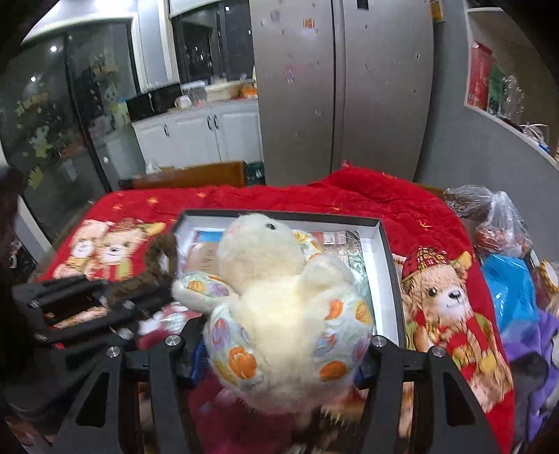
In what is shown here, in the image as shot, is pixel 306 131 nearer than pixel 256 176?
Yes

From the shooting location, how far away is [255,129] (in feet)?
4.68

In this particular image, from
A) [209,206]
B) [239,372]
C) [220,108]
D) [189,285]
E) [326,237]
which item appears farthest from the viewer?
[220,108]

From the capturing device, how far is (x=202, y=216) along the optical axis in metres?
0.33

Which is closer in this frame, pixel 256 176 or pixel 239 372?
pixel 239 372

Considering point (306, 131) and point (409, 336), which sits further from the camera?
point (306, 131)

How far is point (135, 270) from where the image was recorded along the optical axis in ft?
0.94

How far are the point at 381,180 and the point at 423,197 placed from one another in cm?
10.2

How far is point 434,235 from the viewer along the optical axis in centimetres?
28.7

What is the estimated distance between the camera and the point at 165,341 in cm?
7.4

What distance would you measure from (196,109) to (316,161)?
1040 millimetres

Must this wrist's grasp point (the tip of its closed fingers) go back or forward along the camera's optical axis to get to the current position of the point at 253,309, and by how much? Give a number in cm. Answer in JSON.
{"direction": "back", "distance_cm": 4.8}

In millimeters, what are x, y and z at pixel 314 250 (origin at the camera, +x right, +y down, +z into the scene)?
(20, 5, 108)

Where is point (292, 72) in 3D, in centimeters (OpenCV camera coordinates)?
(8.0, -80.0, 78.6)

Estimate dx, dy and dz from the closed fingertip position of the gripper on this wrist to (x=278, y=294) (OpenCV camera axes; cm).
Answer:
(0.0, -1.5, -4.3)

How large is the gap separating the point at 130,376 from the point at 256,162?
169.2cm

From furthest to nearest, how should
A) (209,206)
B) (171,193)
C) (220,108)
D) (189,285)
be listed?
(220,108) → (171,193) → (209,206) → (189,285)

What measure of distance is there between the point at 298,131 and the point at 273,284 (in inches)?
43.43

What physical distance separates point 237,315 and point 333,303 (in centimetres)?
3.7

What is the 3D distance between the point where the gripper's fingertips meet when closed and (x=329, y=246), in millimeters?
183

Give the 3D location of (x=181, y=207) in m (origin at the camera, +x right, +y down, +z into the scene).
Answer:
(-0.188, -0.068, 0.398)

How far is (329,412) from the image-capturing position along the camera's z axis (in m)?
0.15

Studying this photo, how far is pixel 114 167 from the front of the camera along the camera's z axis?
155.3cm

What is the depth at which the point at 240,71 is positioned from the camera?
144.4cm

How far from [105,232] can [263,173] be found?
4.100 feet

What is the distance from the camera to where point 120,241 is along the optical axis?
0.34 m

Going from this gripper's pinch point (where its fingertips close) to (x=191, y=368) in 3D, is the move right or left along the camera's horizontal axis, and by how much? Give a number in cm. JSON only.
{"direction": "left", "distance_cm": 3.3}
